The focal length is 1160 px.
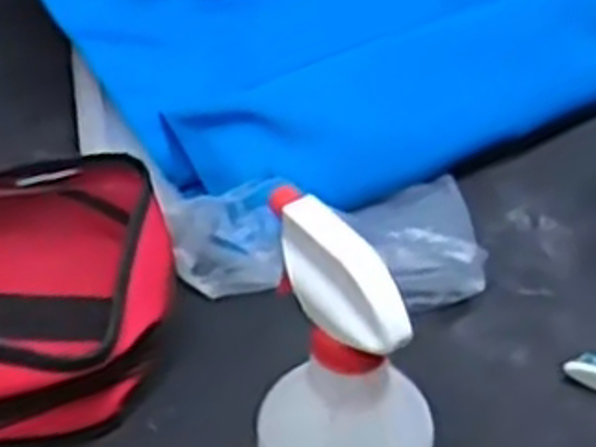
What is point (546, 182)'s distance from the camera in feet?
2.567

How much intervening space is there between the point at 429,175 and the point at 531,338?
0.157m

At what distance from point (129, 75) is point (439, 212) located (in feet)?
0.798

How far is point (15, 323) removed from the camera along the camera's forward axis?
1.971 feet

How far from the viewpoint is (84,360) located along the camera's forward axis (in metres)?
0.577

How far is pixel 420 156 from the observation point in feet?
2.589

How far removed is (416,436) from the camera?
51.3 centimetres

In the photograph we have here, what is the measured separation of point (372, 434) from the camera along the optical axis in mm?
479

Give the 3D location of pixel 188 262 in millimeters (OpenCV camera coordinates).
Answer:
(-66, 24, 709)

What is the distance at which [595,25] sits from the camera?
0.851 m

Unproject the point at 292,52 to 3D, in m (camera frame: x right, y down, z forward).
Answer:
(-0.003, -0.124, 0.855)

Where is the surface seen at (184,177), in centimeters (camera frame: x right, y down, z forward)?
(-7.1, -2.9, 74.6)

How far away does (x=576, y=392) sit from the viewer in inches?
25.16

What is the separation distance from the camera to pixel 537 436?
61.0 cm
